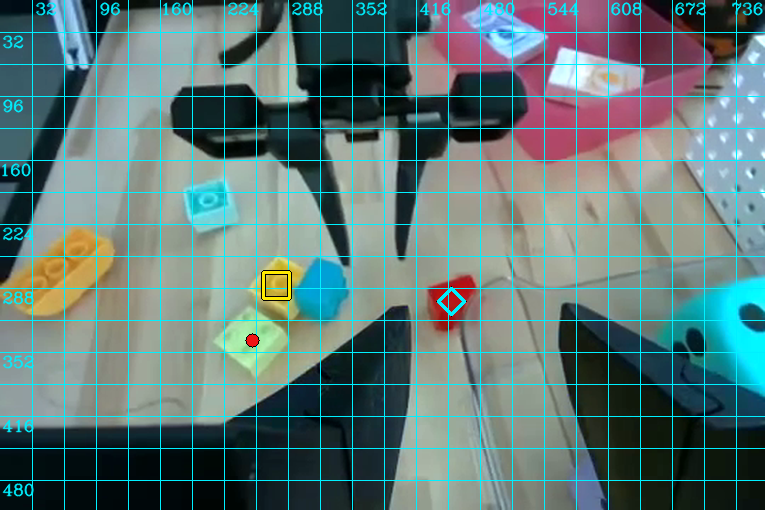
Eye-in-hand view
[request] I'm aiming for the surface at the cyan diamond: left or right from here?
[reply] Left
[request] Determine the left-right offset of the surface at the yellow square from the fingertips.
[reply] Left: 13.0 centimeters
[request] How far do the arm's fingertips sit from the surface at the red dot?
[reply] Approx. 23.1 centimeters
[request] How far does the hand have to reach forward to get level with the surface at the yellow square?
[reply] Approx. 19.1 centimeters
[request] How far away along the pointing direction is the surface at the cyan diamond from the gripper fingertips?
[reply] Approx. 17.8 centimeters
